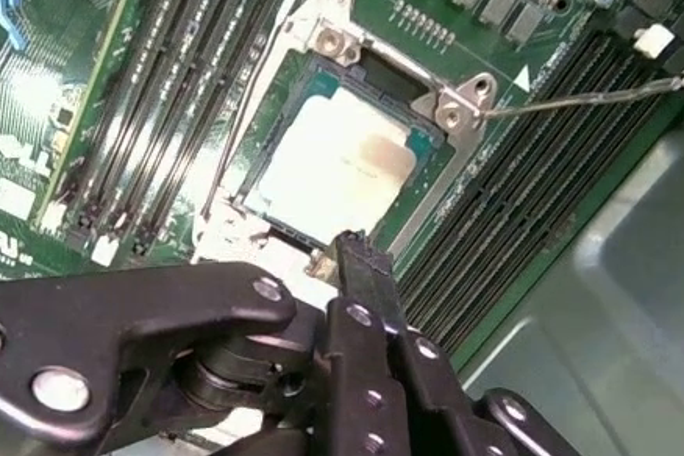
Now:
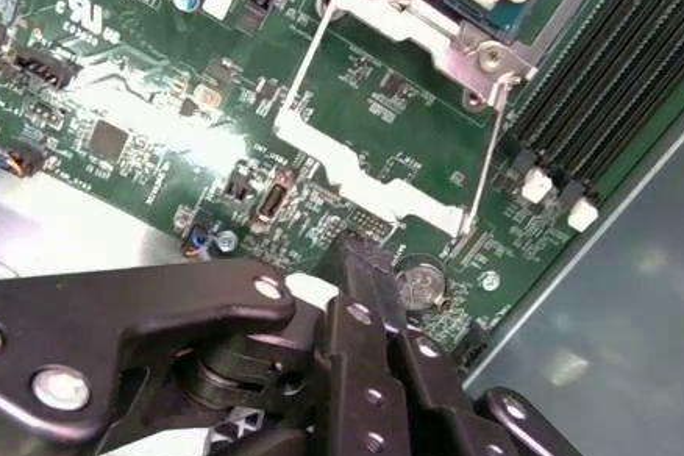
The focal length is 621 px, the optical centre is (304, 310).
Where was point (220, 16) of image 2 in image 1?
[106, 264]
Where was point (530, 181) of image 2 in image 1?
hidden
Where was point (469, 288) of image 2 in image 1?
hidden
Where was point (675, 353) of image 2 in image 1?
out of view
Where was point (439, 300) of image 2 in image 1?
hidden
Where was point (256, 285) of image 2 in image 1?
on the gripper
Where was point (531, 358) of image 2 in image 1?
out of view
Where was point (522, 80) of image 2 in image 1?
hidden
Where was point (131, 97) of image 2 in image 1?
hidden
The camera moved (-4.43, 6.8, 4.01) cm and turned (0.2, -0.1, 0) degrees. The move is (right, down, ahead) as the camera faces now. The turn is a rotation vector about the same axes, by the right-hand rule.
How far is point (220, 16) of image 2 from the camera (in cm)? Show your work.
In image 1: (106, 264)
Lens distortion: small
With the camera's turn undone = (106, 264) rotated by (-0.2, 0.1, 0) degrees = (107, 266)
Disparity in y = 266 − 16 = 250 px
Pixels from centre = 266 − 310 = -44 px
Depth = (focal length × move down − pixels from centre × move ahead) / disparity = (621 × 6.8 − (-44) × 4.01) / 250 = (4222.8 − (-176.44)) / 250 = 4399.24 / 250 = 17.6 cm
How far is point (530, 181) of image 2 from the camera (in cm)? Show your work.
In image 1: hidden, so can't triangulate
Depth ≈ 20.1 cm
